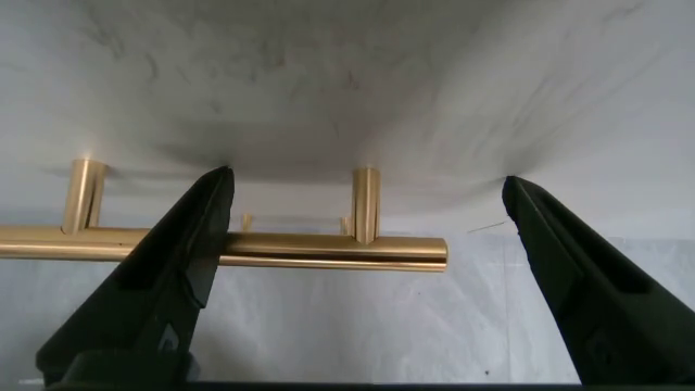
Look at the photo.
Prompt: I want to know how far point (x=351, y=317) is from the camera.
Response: approximately 51.0 centimetres

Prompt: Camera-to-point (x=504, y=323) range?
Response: approximately 50.3 centimetres

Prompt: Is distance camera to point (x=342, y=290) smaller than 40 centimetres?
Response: no

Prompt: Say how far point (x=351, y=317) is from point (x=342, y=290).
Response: approximately 4.0 centimetres

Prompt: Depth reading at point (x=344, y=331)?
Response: approximately 50.8 centimetres

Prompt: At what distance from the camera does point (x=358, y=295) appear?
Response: approximately 51.4 centimetres

